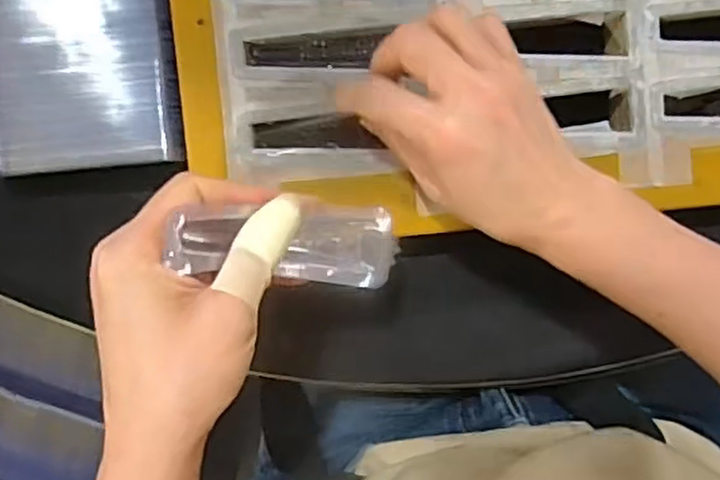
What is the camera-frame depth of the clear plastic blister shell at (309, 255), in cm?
30.9
